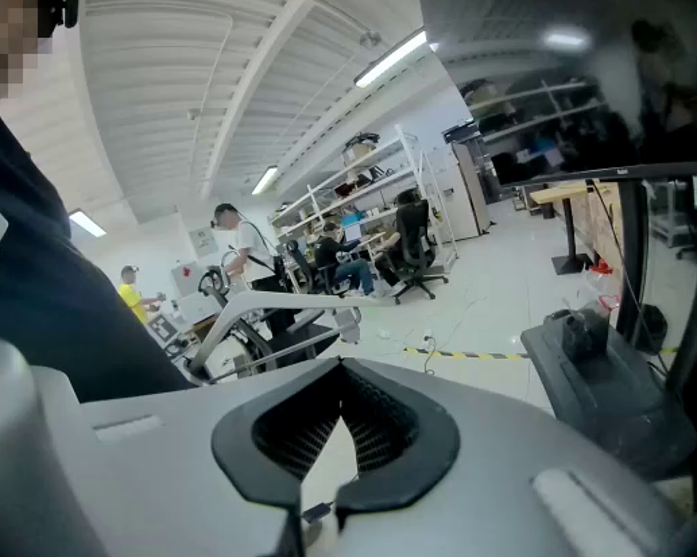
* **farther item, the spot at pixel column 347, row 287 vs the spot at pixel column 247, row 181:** the spot at pixel column 247, row 181
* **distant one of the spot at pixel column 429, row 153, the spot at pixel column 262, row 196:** the spot at pixel column 262, row 196
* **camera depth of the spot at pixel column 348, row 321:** 1.0 ft
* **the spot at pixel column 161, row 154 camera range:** 5.6 ft
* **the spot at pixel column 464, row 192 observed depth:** 10.2 ft
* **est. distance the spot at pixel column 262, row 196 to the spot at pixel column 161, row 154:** 8.5 ft
